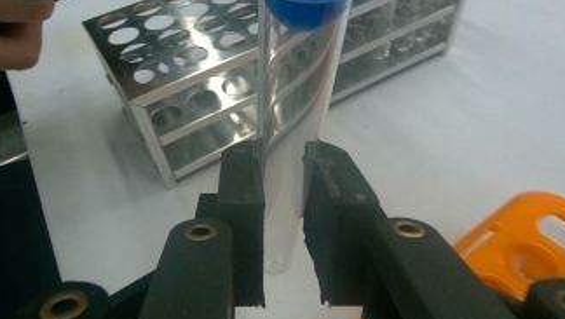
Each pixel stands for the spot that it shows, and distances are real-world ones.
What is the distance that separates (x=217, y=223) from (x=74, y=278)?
170 millimetres

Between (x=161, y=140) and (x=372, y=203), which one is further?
(x=161, y=140)

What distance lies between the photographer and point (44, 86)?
0.322 metres

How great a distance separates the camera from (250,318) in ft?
0.592

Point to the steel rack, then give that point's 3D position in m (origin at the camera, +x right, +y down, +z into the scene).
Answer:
(173, 81), at (-0.056, -0.040, 0.192)

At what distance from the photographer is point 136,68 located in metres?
0.202

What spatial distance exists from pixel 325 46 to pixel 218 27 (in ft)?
0.584

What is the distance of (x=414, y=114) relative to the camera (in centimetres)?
27.1

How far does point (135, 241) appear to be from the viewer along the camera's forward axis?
213 millimetres

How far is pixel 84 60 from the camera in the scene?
34.4 centimetres

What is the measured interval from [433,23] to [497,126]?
92 mm

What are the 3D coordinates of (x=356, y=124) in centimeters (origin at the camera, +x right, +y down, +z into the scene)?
(5.0, -2.4, 26.6)

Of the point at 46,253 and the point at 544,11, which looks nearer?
the point at 46,253

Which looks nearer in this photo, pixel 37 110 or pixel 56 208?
pixel 56 208

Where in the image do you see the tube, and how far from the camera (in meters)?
(295, 81), 0.067 meters

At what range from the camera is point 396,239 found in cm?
7.2

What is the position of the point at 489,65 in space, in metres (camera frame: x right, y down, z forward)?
(0.156, -0.071, 0.304)

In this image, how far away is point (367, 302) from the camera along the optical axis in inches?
3.20

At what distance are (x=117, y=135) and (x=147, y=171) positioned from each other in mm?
49
